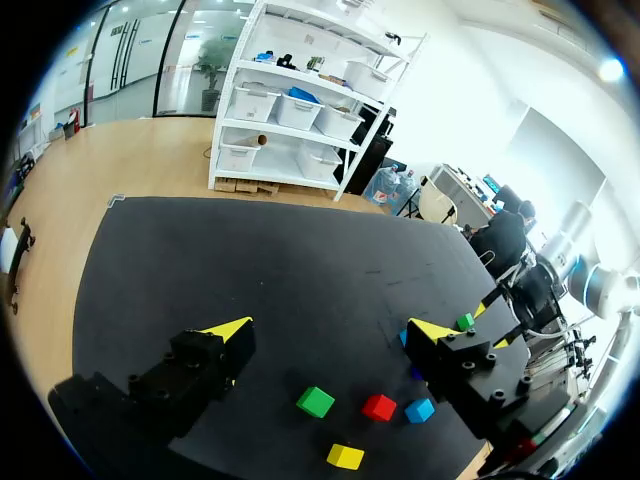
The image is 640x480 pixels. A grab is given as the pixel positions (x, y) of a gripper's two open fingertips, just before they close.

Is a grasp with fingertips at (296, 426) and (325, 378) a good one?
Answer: Yes

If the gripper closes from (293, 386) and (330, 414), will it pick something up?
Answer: Yes

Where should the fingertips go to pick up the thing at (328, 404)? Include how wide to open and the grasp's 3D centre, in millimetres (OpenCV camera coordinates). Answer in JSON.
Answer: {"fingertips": [[293, 390], [328, 413]], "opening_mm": 55, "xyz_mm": [-23, 195, 205]}

